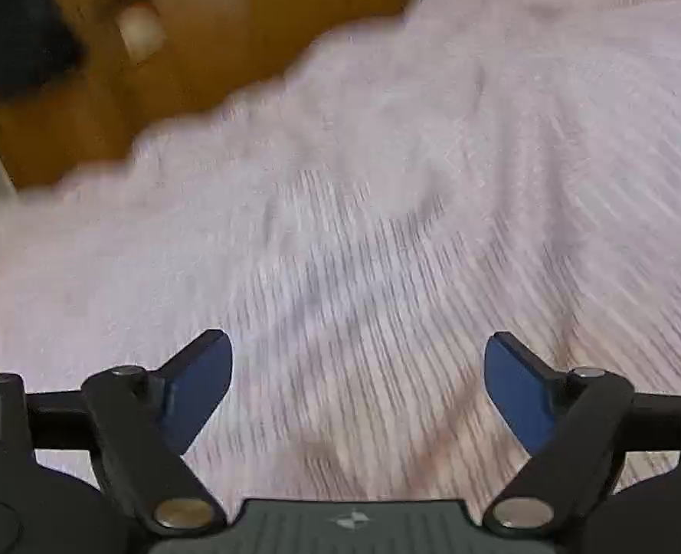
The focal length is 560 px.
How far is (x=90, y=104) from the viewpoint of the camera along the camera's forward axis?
3.39 m

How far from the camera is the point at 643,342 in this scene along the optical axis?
251 millimetres

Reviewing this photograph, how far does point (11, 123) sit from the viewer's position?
132.49 inches

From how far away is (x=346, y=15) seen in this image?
292.9 cm

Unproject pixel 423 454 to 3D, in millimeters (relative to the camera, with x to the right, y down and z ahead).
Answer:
(37, 81, 252)

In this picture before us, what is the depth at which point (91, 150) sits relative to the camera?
3.52 m

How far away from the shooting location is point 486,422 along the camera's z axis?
9.95 inches

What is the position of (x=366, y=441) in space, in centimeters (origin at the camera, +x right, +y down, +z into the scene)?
(1.2, 8.1, 27.3)

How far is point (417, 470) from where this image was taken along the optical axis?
245 millimetres

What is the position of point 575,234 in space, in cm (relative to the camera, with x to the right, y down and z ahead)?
(14.6, -2.5, 33.7)

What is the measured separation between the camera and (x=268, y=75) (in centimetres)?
300.2

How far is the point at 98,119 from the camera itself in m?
3.43
